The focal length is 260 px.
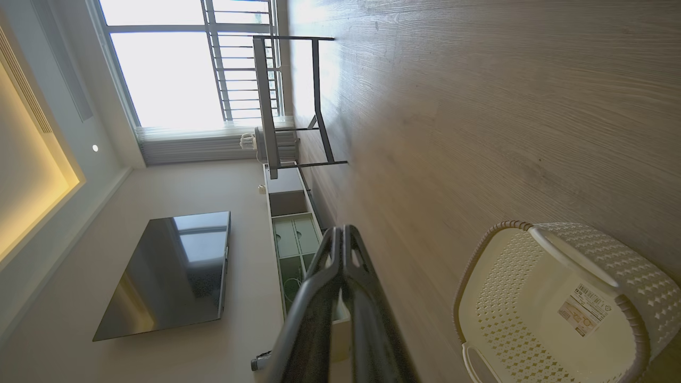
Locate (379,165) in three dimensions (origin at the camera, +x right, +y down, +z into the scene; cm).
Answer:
(17.0, -10.8, 111.8)

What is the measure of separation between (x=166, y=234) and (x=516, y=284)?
7.726ft

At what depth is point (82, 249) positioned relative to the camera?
2.022m

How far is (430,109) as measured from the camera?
73.6 centimetres

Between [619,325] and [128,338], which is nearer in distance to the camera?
[619,325]

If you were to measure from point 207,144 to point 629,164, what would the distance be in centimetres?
364.6

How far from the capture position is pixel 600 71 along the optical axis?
345 mm

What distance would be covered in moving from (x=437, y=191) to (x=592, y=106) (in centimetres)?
41.7

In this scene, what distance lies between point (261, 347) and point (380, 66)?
5.218ft

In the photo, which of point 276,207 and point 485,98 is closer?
point 485,98

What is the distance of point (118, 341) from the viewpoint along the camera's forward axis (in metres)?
1.465

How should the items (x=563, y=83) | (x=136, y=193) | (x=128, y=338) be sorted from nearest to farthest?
1. (x=563, y=83)
2. (x=128, y=338)
3. (x=136, y=193)

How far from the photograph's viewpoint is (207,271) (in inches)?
70.81

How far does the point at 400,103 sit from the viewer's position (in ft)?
2.921

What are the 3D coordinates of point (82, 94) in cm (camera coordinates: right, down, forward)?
(-254.0, -94.9, 249.5)

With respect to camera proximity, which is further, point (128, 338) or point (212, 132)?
point (212, 132)

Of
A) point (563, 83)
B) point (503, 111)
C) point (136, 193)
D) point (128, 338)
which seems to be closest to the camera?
point (563, 83)

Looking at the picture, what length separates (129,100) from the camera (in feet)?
9.916

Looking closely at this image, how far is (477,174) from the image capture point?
597mm

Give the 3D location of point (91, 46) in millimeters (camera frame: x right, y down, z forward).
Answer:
(-2415, -1408, 2442)

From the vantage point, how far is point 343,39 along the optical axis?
134.1cm

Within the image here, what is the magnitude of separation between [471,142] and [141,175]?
11.633 feet

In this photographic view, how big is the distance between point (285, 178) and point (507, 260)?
216.6 cm
